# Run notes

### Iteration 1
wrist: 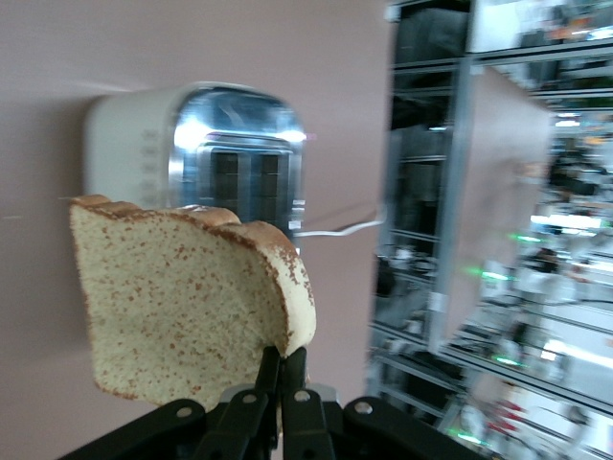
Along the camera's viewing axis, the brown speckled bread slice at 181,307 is 17.2cm out.

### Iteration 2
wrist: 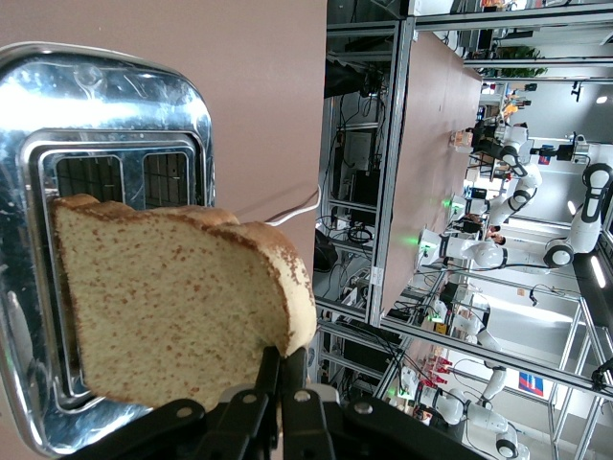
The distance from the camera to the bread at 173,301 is 17.0cm.
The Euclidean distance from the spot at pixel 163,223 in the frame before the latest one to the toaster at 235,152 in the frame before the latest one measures 16.6cm.
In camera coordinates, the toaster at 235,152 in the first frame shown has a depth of 31.9cm.
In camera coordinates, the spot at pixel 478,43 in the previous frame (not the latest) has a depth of 130.1cm.
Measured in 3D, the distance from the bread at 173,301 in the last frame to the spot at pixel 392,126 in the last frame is 126.1cm.
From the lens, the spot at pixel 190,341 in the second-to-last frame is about 17.4cm away.
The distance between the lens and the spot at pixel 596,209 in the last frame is 157.9cm.
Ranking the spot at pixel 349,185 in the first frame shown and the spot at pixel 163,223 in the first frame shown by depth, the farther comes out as the spot at pixel 349,185 in the first frame shown.
